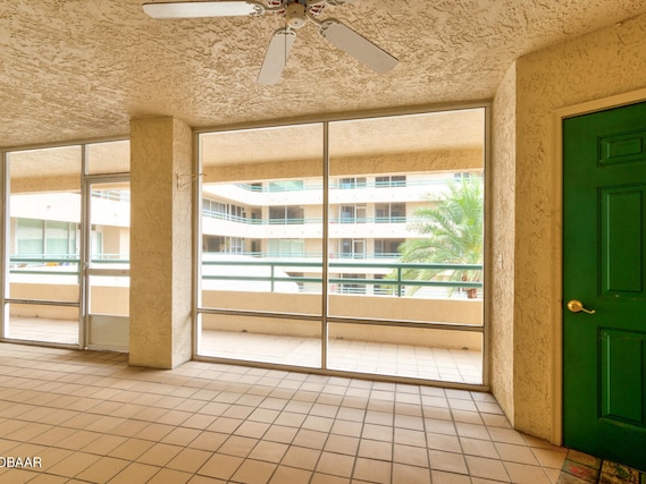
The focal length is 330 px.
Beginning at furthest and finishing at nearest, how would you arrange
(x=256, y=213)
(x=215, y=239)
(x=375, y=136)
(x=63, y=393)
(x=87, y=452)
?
(x=256, y=213) > (x=215, y=239) > (x=375, y=136) > (x=63, y=393) > (x=87, y=452)

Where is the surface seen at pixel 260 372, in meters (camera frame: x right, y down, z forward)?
(-0.65, 1.35, 3.37)

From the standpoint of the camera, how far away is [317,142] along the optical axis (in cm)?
428

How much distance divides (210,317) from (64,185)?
353 cm

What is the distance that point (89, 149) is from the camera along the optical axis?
4.11m

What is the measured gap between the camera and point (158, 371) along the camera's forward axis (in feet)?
11.0

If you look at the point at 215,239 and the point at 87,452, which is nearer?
the point at 87,452

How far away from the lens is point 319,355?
4020mm

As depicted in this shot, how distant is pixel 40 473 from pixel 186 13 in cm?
255

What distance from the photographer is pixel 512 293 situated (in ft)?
7.96

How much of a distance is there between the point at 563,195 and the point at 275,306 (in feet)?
12.6

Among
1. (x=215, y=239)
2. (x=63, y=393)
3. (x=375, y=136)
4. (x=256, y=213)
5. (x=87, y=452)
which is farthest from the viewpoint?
(x=256, y=213)

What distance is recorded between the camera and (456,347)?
14.0 feet

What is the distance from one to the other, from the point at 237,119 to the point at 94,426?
9.72ft

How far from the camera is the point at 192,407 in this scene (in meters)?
2.60

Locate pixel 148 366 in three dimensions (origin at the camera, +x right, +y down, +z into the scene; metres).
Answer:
(-1.87, 1.33, 3.44)

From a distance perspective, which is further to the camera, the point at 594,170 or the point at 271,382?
the point at 271,382

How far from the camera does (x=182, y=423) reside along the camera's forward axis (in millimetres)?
2363

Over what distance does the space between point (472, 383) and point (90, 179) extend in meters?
4.81

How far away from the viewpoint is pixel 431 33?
2.07m

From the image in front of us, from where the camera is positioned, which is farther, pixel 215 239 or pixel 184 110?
pixel 215 239

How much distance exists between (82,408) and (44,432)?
333 millimetres

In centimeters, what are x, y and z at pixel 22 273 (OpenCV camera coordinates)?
(-522, 55, 552)
